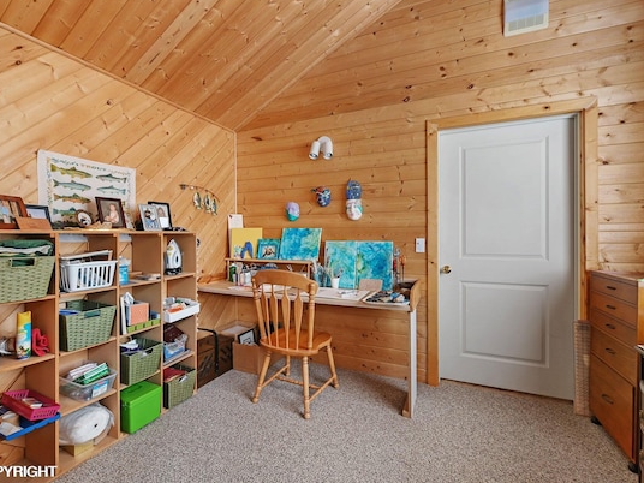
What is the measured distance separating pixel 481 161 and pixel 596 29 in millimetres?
986

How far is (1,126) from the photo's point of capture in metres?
1.67

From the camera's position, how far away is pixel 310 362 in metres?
3.09

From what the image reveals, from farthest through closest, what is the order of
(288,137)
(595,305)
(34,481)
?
(288,137) > (595,305) > (34,481)

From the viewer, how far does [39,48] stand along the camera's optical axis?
1.79m

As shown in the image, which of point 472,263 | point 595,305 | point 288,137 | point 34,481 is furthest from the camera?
point 288,137

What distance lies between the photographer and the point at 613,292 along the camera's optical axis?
1958 mm

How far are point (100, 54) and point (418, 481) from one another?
292cm

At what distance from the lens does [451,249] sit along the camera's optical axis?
2702 millimetres

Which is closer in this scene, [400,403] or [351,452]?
[351,452]

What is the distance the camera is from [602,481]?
1.68m

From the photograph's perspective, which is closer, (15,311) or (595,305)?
(15,311)

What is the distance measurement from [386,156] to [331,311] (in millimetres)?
1428

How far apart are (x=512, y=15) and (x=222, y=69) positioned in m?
2.06

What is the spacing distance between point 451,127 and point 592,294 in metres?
1.46

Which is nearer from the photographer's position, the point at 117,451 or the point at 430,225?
the point at 117,451

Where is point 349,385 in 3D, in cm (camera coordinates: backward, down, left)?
(-267, 112, -21)

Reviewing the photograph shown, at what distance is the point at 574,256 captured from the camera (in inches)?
93.1

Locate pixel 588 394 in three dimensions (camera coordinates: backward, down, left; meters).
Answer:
(-2.25, 0.98, -1.70)

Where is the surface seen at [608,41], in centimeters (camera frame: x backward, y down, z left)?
(-218, -125, -178)

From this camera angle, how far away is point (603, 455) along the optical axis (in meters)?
1.86

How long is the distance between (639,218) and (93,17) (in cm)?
338

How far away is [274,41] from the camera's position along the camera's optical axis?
249 centimetres
